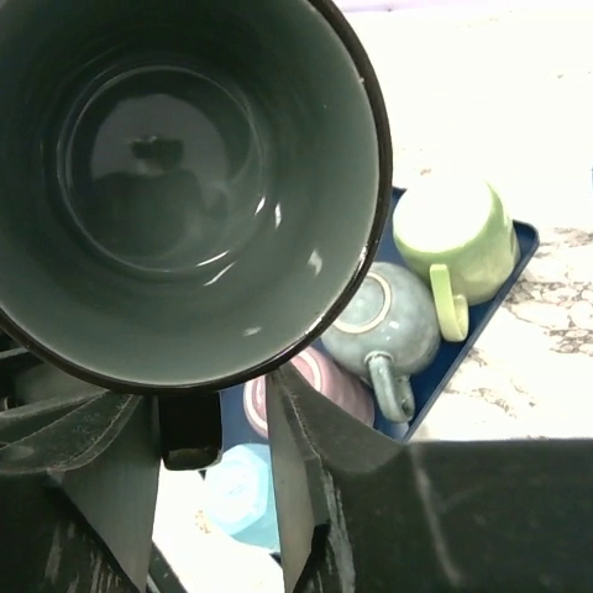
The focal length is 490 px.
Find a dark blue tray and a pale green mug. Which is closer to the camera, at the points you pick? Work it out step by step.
Dark blue tray: at (428, 383), depth ≈ 40.8 cm
Pale green mug: at (456, 240), depth ≈ 35.7 cm
Comparison: 35.7 < 40.8
Closer to the camera: pale green mug
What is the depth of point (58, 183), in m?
0.123
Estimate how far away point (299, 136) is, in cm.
11.8
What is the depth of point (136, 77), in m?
0.121
